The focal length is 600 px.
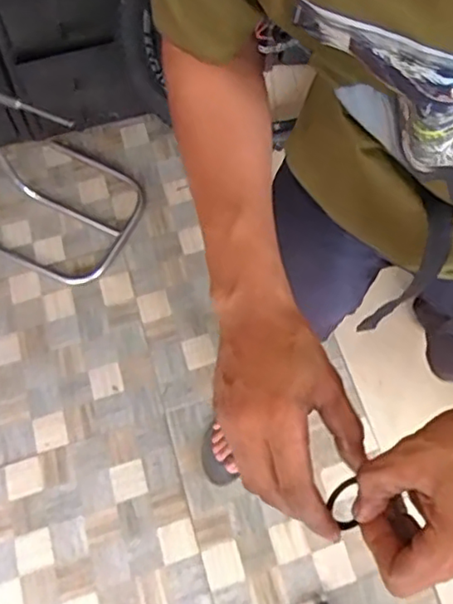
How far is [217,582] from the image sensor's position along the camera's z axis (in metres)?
1.23

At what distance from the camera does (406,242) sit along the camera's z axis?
54.6 centimetres

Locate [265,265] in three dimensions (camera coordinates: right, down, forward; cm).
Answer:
(2.9, -2.9, 43.6)

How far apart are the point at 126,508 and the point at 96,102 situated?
92.1cm

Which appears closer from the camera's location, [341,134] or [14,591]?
[341,134]

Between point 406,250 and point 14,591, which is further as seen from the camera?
point 14,591

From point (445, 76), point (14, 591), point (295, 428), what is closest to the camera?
point (445, 76)

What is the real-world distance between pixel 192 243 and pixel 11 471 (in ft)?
1.99

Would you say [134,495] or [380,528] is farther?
[134,495]

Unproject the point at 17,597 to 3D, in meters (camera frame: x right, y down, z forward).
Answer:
(-0.381, 0.524, 1.217)

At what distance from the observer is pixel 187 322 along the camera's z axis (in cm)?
138.0

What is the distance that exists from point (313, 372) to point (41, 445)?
3.338 ft

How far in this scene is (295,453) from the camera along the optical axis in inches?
15.55

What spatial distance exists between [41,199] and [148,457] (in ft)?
2.11

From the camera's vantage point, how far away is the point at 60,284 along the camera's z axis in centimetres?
140.3

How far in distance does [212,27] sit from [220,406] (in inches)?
10.22

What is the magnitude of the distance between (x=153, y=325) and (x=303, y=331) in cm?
96.9

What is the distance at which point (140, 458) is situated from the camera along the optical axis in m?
1.29

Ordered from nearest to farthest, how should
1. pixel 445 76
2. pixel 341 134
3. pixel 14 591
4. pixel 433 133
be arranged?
pixel 445 76
pixel 433 133
pixel 341 134
pixel 14 591

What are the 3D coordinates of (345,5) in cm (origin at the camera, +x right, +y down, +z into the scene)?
(5.6, -13.9, 26.4)

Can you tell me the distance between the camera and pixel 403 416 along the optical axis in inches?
51.70

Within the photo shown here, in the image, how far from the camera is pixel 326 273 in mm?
758

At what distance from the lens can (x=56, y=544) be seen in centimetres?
124.1
